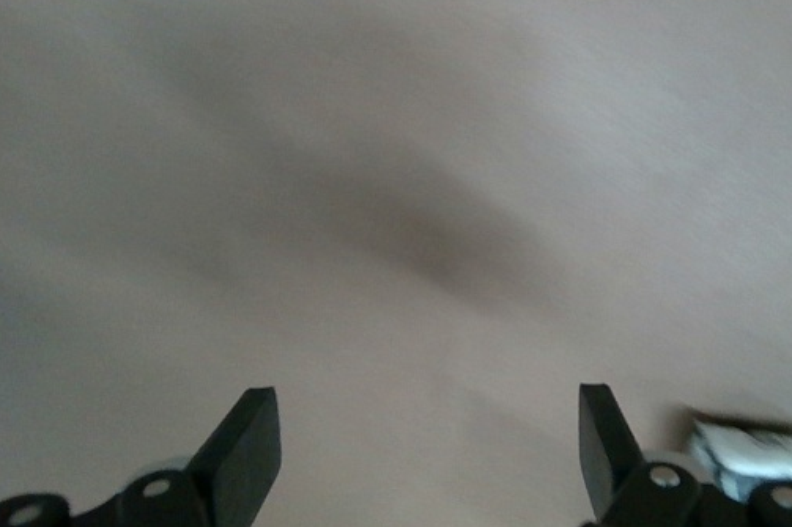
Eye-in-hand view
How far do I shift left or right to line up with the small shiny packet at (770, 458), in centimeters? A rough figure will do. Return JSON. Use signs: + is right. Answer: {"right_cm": 12}
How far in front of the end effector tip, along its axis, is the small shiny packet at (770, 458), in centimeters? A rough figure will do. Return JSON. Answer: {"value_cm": 4}
